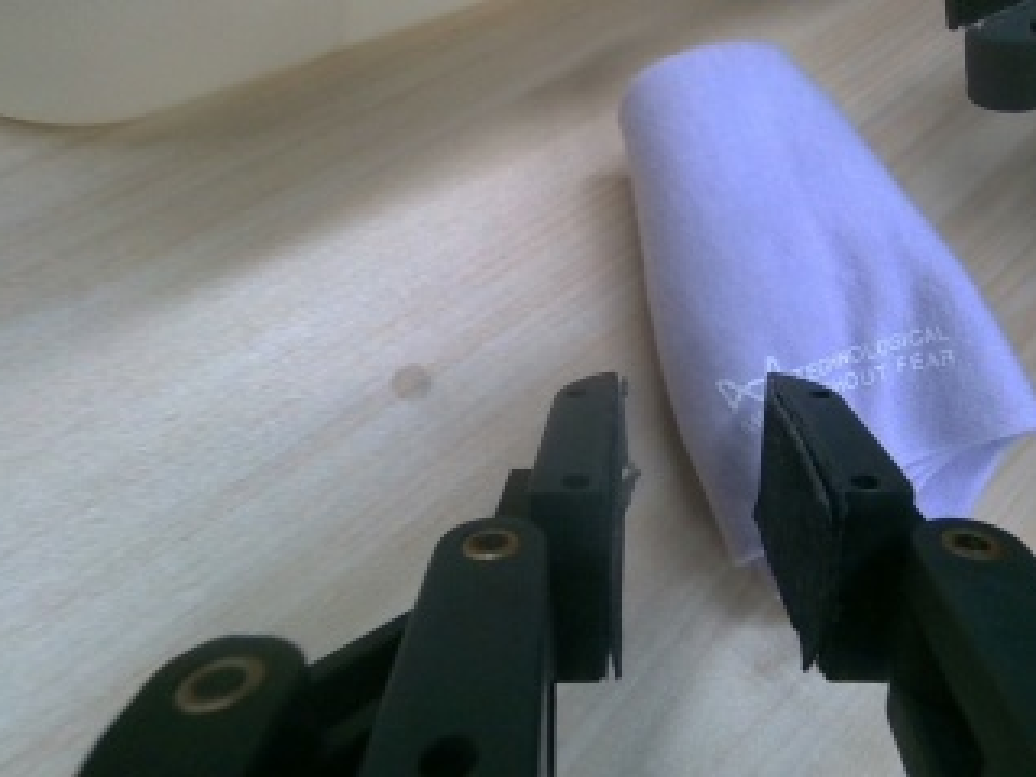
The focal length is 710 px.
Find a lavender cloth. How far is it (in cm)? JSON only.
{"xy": [807, 280], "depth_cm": 11.0}
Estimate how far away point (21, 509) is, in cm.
9.5
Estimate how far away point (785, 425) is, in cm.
8.7
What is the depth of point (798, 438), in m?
0.083
